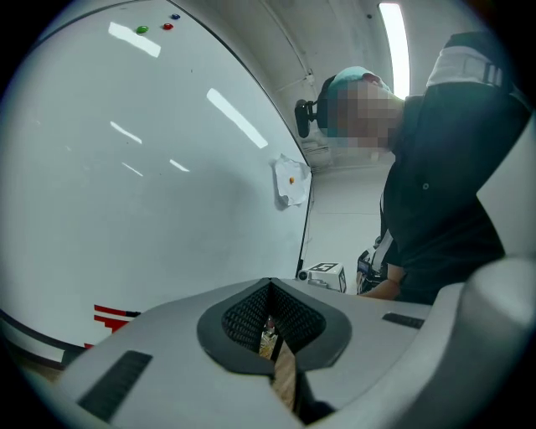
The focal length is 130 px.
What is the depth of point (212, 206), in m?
0.234
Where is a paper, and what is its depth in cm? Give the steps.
Location: (293, 174)
Endpoints: (290, 159), (298, 203)
Span in pixels = sqrt((298 - 290)^2 + (203 - 159)^2) = 45 px
Real span ≈ 17.4 cm
Depth = focal length * real span / span in pixels = 130 * 17.4 / 45 = 50.3 cm
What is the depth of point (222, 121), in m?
0.240
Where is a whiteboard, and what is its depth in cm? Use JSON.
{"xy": [153, 216], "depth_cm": 15.4}
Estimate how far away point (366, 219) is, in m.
1.645
